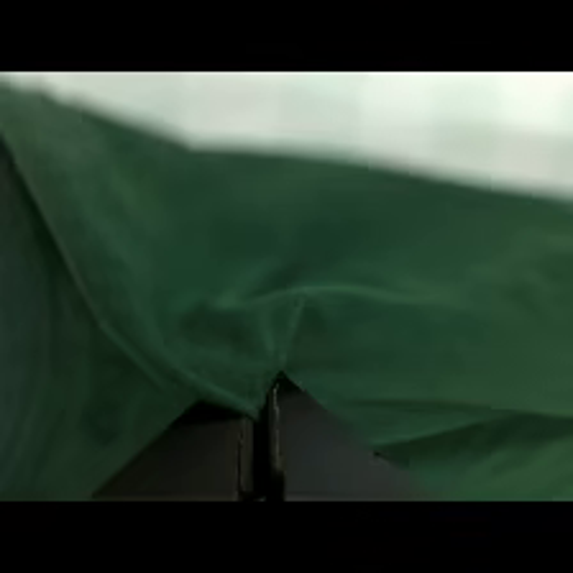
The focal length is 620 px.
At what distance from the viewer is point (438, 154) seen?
0.908 ft

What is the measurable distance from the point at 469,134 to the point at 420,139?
1.06 inches

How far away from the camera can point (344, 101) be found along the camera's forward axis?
9.87 inches

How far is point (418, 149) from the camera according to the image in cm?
27.1

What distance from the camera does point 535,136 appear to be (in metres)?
0.30

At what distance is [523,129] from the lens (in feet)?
0.96

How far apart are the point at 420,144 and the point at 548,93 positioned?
0.08 metres

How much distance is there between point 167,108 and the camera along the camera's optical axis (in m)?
0.22

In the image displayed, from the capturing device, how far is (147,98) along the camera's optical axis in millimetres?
219

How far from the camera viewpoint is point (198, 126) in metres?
0.23

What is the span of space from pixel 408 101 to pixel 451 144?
3.1 cm

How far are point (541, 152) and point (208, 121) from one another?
0.17 m

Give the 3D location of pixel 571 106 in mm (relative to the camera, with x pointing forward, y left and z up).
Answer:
(303, -150, 94)

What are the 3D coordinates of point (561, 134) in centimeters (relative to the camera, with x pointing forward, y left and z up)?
(30.5, -14.6, 8.0)

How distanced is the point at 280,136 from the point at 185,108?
40 mm

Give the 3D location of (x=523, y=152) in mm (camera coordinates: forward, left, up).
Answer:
(296, -123, 70)

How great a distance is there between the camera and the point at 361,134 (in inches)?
10.16

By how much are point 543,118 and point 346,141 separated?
0.11 metres
